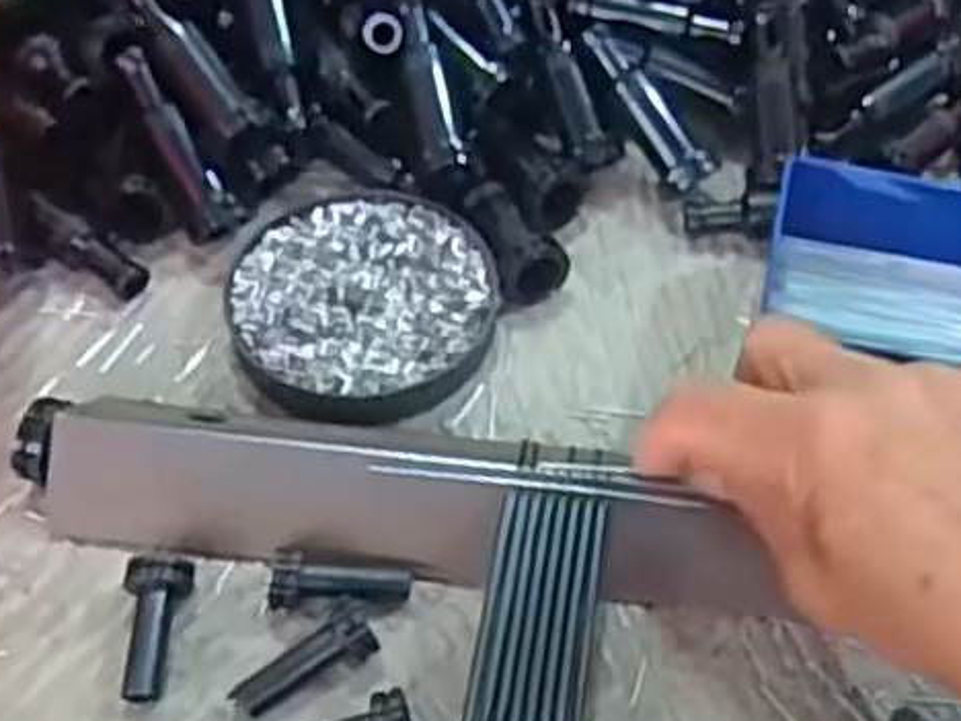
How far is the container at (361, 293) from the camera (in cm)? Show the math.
Endpoints: (223, 307), (501, 307)
Physical size ≈ 8.9 cm
Size in the image = 501 − 223 = 278 px
Focal length ≈ 1260 px
Depth = focal length × physical size ÷ size in the image = 1260 × 8.9 ÷ 278 = 40.3 cm
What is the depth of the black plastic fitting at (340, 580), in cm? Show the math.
Endpoints: (269, 581), (413, 578)
Physical size ≈ 4.0 cm
Size in the image = √((413 − 269)² + (581 − 578)²) = 144 px
Depth = focal length × physical size ÷ size in the image = 1260 × 4.0 ÷ 144 = 35.0 cm
